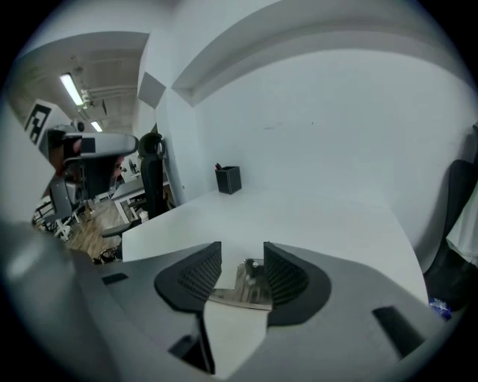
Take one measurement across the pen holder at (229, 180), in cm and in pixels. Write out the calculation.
Actual size ≈ 11.3 cm
Edge pixels: (217, 182), (240, 178)
Size in pixels = √((240 − 217)² + (182 − 178)²) = 23 px
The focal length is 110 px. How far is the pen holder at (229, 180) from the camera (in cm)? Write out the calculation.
Distance = focal length × actual size / size in pixels = 110 × 11.3 / 23 = 54.0 cm
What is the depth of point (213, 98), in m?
0.558
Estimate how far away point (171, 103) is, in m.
0.589
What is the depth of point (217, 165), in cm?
53.2
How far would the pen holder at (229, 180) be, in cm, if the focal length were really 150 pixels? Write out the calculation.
Distance = focal length × actual size / size in pixels = 150 × 11.3 / 23 = 73.7 cm
